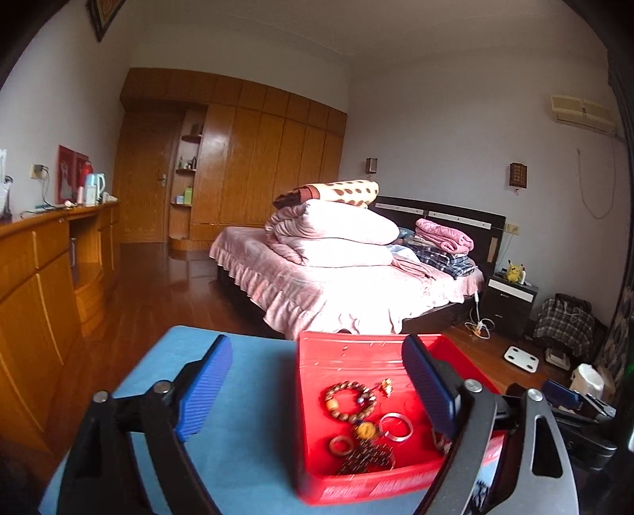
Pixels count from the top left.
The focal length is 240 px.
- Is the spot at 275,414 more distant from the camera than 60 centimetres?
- No
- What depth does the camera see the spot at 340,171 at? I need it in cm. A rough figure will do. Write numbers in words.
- Three hundred eighty-nine centimetres
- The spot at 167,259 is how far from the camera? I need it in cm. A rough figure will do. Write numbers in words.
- Two hundred fifty centimetres
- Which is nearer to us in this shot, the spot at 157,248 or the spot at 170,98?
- The spot at 170,98
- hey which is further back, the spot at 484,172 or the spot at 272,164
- The spot at 272,164
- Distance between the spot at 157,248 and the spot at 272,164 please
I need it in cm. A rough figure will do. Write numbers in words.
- Two hundred six centimetres
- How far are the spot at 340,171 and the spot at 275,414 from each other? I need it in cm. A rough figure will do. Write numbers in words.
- Four hundred ten centimetres
